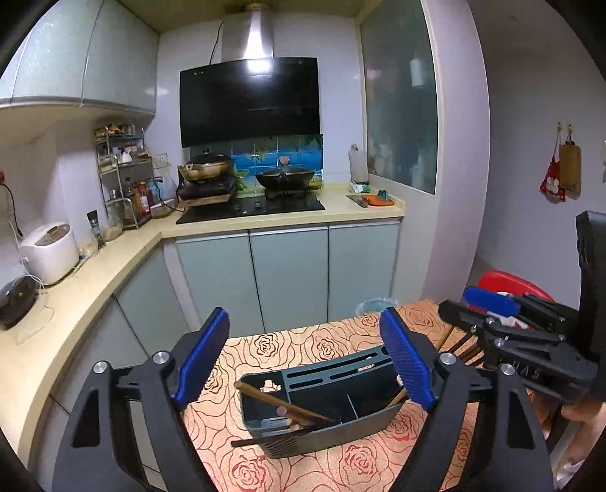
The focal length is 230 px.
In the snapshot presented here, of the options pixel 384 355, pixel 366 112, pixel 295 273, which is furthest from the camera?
pixel 366 112

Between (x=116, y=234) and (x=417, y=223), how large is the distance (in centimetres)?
147.5

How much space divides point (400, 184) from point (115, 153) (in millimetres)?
1494

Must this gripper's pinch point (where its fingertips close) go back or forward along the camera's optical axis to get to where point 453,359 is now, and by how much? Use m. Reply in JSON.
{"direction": "back", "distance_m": 0.063}

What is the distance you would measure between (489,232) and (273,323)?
212.7 centimetres

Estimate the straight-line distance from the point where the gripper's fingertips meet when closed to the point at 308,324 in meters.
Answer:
1.239

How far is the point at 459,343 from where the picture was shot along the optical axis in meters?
0.221

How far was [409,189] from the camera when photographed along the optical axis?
3.297ft

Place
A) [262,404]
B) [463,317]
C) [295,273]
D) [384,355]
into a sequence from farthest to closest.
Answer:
[295,273] > [384,355] > [262,404] > [463,317]

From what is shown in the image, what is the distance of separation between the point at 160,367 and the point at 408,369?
0.306 feet

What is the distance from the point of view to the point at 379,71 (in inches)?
39.98

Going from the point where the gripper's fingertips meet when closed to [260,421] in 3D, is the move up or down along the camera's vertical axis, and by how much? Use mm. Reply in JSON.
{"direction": "down", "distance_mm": 154}

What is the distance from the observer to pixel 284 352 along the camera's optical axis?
1.572 feet

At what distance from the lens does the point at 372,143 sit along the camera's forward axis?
1343 mm

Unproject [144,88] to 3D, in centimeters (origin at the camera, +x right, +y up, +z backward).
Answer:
(-96.8, 100.1, -91.9)

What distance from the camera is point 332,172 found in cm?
150.9

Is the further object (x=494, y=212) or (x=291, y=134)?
(x=494, y=212)

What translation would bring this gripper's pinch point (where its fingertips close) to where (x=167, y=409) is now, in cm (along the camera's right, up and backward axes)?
(-3.9, -1.2, 8.2)

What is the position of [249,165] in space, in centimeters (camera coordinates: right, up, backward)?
(-34.3, 54.8, -140.7)

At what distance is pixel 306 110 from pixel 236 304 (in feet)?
3.849

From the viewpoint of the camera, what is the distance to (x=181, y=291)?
110.5 centimetres

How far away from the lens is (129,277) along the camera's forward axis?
0.681 m

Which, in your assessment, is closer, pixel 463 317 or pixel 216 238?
pixel 463 317

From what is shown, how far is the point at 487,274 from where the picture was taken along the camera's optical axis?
2.414 ft

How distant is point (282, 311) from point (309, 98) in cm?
123.9

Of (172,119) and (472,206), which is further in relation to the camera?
(172,119)

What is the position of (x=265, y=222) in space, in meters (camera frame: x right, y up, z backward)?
(-0.163, 0.126, -1.017)
